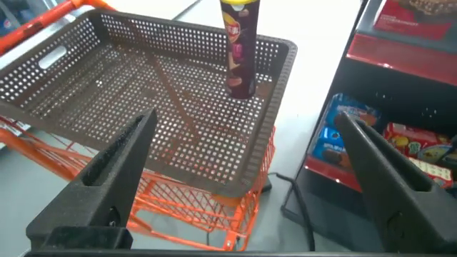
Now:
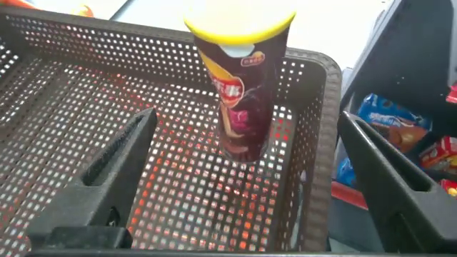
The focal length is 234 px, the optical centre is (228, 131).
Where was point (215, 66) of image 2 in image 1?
[227, 16]
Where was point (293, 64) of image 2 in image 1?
[272, 45]
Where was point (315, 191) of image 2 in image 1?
[275, 93]
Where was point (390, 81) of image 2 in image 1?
[350, 82]
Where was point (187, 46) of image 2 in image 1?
[209, 33]
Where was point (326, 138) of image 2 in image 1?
[284, 73]
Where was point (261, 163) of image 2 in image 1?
[250, 102]
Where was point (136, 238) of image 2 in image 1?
[169, 135]
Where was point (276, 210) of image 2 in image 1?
[256, 123]
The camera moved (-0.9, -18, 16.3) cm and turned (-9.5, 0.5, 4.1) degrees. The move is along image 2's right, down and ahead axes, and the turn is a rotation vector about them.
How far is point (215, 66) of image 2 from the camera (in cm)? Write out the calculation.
Same point in image 1: (227, 16)
Lens distortion: small
Corrected for the turn = (227, 16) rotated by (9.5, -0.5, -4.1) degrees = (214, -36)
Shift in y = -36 - 66 = -102 px
Pixels from centre = -36 - 131 = -167 px
Depth = (focal length × move down - pixels from centre × move ahead) / shift = (234 × (-18) - (-167) × 16.3) / (-102) = (-4212 - (-2722.1)) / (-102) = -1489.9 / (-102) = 14.6 cm
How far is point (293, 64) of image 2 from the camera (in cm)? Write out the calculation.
Same point in image 1: (272, 45)
Lens distortion: small
Corrected for the turn = (272, 45) rotated by (9.5, -0.5, -4.1) degrees = (265, -5)
Shift in y = -5 - 64 = -69 px
Pixels from centre = -5 - 131 = -136 px
Depth = (focal length × move down - pixels from centre × move ahead) / shift = (234 × (-18) - (-136) × 16.3) / (-69) = (-4212 - (-2216.8)) / (-69) = -1995.2 / (-69) = 28.9 cm
